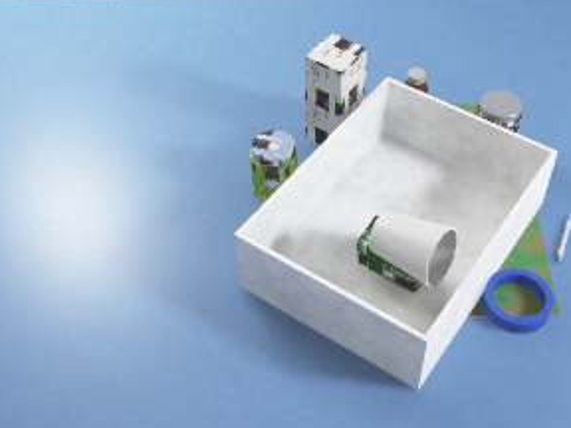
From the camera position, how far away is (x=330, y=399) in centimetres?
111.6

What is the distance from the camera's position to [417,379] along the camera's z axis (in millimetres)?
1103

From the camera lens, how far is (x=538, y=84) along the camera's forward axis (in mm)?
1515

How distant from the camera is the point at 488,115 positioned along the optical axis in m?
1.299

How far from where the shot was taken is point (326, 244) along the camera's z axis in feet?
4.199

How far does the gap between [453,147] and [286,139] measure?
28.0cm

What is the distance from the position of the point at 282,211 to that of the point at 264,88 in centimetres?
37.0

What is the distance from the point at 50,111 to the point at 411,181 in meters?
0.640

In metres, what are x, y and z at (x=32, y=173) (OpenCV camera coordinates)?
(-0.409, -0.067, 1.396)

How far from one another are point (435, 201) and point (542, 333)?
278mm

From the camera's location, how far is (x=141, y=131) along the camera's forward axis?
4.771 feet

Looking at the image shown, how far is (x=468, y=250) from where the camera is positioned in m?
1.265

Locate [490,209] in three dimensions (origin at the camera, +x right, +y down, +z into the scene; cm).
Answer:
(32.6, -0.8, 131.8)

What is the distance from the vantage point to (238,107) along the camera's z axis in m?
1.489
